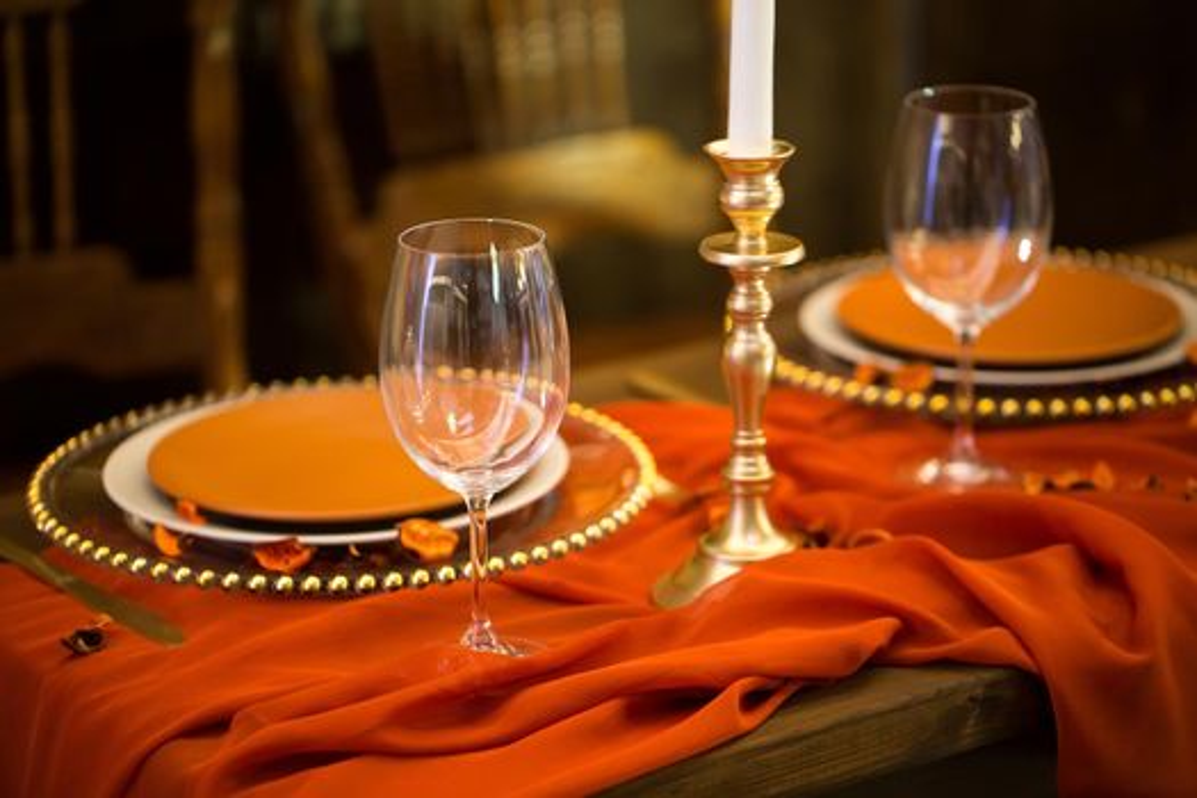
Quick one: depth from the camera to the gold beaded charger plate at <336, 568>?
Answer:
Depth: 1585 mm.
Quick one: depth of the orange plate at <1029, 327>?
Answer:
Depth: 1880 mm.
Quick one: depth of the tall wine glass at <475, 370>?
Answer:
Depth: 1467 mm.
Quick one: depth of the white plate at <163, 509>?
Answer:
Depth: 1630 mm.
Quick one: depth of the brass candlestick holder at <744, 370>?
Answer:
Depth: 1608 mm.
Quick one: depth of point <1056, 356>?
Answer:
Depth: 1815 mm.
